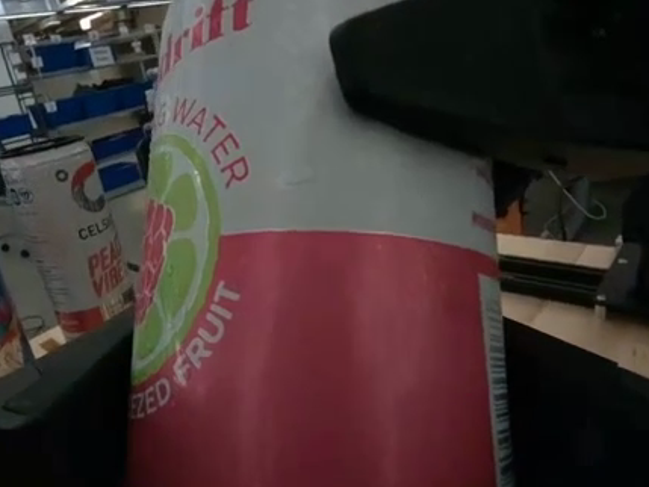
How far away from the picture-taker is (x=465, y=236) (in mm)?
77

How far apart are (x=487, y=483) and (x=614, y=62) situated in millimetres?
77

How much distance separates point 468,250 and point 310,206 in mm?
25

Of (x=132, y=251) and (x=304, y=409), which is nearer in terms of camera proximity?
(x=304, y=409)

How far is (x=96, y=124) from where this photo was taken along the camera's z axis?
4.773 metres

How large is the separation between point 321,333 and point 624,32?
0.081m

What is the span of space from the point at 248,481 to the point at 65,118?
5.382 meters

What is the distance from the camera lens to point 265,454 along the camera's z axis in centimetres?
6.3

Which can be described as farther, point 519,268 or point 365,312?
point 519,268

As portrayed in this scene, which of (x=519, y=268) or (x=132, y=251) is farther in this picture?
(x=132, y=251)

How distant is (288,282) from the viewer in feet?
0.222

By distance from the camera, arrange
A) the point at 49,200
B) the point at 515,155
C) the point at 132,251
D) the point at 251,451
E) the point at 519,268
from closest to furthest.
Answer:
the point at 251,451
the point at 515,155
the point at 49,200
the point at 519,268
the point at 132,251

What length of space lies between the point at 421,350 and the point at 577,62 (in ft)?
0.190

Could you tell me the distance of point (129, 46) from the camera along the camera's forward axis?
16.138ft

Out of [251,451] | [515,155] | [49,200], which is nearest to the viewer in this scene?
[251,451]

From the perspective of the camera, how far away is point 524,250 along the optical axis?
2.656 ft

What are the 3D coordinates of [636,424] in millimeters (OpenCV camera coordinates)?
(39, 23, 65)

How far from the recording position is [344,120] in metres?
0.073

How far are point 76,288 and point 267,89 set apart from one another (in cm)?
28.5

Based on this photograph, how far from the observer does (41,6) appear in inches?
179.81

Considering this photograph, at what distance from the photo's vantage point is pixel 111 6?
483.3 cm

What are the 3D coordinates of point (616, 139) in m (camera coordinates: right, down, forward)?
(0.050, -0.018, 0.089)

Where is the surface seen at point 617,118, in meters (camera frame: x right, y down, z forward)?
(0.051, -0.022, 0.091)
